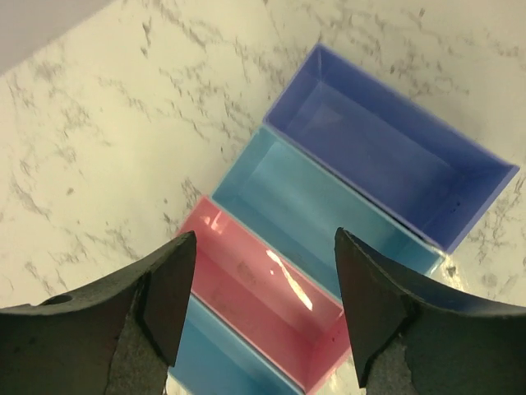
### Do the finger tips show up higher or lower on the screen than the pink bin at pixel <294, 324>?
higher

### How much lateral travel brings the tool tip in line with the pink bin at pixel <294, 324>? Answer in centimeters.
right by 2.9

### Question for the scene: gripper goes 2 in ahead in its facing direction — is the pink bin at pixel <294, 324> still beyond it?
no

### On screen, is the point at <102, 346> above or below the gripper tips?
below

